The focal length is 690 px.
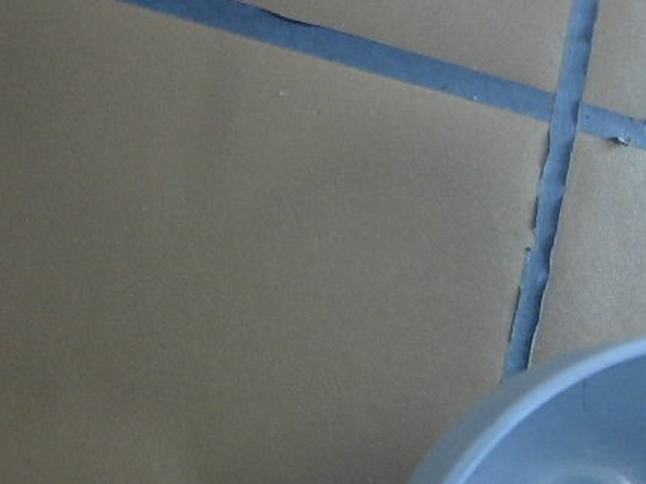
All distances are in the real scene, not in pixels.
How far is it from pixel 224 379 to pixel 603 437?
0.110 metres

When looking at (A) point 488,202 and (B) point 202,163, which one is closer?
(B) point 202,163

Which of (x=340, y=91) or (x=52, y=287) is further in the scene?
(x=340, y=91)

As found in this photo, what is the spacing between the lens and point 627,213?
234 mm

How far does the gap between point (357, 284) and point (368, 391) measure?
0.108 ft

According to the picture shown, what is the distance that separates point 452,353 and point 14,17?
0.159m

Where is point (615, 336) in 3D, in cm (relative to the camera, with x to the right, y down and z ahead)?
(9.9, 3.2, 23.3)

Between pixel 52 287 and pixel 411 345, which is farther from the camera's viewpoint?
pixel 411 345

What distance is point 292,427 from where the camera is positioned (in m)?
0.203

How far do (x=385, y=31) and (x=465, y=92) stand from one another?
32mm

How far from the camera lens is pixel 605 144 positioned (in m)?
0.232

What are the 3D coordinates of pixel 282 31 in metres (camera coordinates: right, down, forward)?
(-0.012, -0.062, 0.205)

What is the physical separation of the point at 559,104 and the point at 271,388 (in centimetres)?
13.1

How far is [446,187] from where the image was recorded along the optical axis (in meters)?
0.218

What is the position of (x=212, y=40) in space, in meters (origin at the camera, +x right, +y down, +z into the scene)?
(-0.032, -0.058, 0.200)

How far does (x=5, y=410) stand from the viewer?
184 millimetres

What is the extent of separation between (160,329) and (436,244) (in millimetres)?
88

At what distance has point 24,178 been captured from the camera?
186mm

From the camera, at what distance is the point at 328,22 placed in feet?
0.685

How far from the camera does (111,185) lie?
0.192m

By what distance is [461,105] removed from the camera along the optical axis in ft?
0.719
